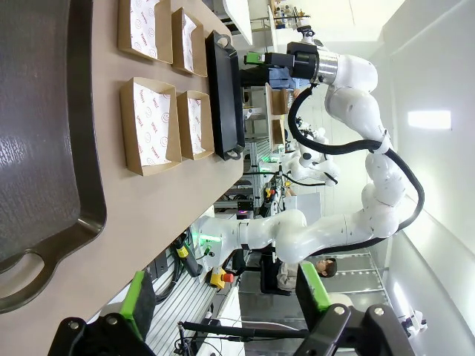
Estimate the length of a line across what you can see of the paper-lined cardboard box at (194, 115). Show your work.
True span ≈ 16.0 cm
Edges: (192, 91), (198, 159)
Apparent span = √((198 − 192)² + (159 − 91)²) = 68 px
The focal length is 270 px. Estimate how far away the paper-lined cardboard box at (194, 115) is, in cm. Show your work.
Depth = focal length × true span / apparent span = 270 × 16.0 / 68 = 63.5 cm
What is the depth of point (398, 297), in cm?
313.1
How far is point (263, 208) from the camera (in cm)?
268.9
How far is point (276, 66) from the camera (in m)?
0.579
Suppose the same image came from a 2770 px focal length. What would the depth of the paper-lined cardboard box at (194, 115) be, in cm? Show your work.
Depth = focal length × true span / apparent span = 2770 × 16.0 / 68 = 651.8 cm
